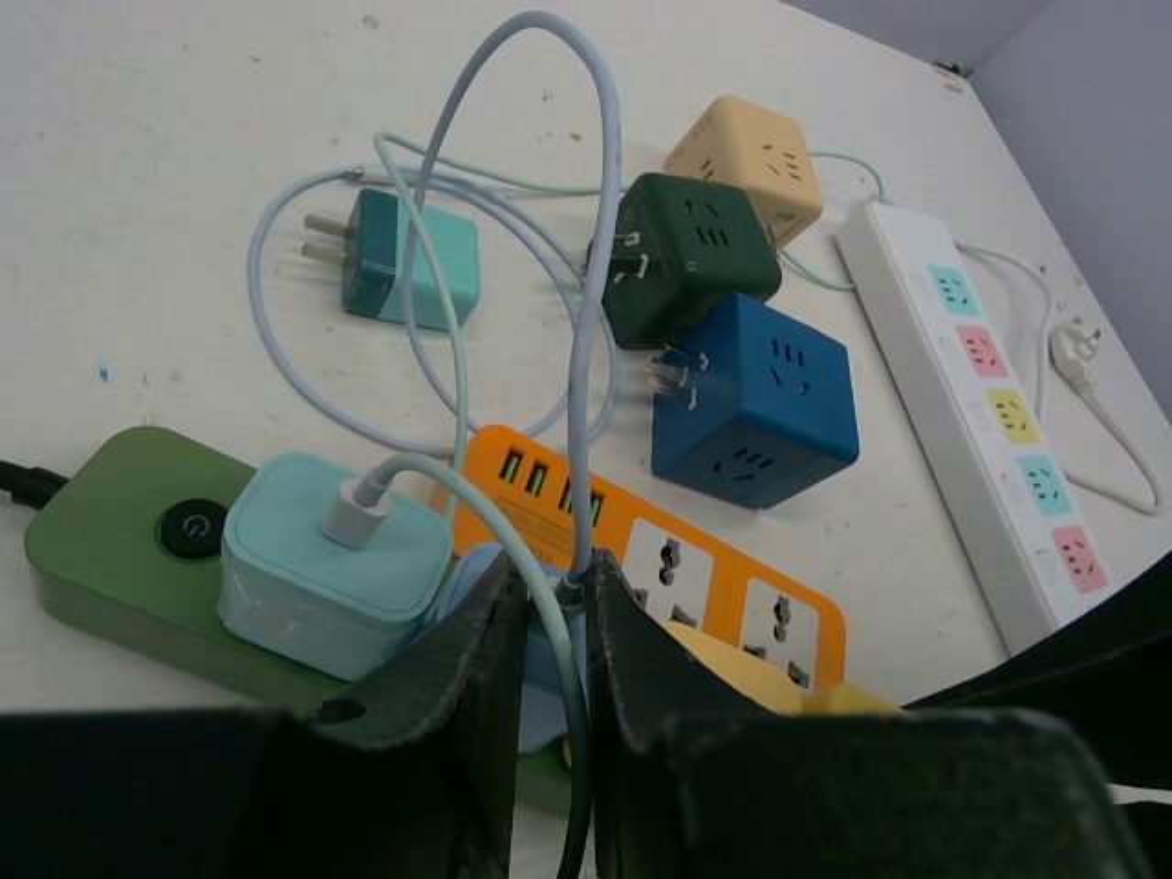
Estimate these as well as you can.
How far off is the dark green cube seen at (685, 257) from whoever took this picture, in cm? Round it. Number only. 28
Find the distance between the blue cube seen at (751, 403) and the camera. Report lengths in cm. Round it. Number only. 25
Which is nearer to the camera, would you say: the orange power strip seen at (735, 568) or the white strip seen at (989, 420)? orange power strip
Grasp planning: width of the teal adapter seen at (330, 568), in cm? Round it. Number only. 5
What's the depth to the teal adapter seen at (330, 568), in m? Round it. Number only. 0.15
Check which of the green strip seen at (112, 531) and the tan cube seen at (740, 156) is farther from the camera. tan cube
